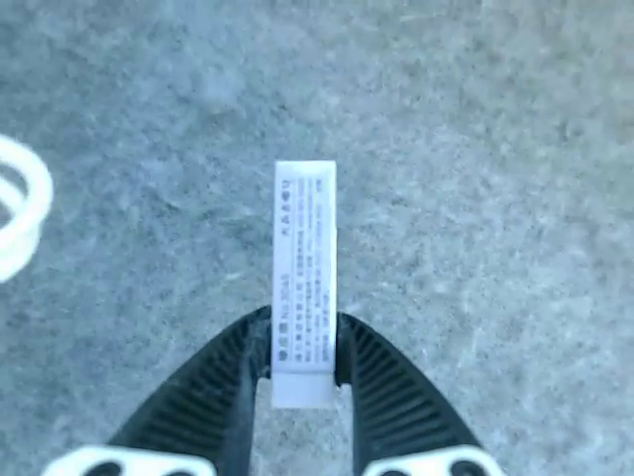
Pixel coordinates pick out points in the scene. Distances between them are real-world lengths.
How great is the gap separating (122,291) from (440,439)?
0.135 m

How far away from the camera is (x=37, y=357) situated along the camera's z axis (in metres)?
0.170

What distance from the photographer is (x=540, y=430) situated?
169 millimetres

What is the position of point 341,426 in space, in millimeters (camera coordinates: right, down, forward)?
(5, 71, 169)

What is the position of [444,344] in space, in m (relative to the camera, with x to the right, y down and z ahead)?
(0.044, 0.040, 0.170)

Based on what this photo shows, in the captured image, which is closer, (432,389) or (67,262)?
(432,389)

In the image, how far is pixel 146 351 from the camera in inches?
6.70

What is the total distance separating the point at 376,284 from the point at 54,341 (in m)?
0.125

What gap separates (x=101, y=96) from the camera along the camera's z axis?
0.176m

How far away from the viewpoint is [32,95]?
6.92 inches

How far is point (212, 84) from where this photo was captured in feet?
0.578

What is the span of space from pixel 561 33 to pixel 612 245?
87mm

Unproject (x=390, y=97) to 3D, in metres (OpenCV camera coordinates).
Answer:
(0.025, -0.056, 0.177)

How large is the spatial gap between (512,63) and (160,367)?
0.594 ft

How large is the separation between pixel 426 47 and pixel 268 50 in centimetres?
6.3

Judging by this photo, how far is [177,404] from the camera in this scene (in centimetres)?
8.8

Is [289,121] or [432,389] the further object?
[289,121]

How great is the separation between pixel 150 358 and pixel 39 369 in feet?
0.140

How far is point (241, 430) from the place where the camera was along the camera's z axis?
91 mm

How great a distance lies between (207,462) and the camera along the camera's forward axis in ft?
0.249
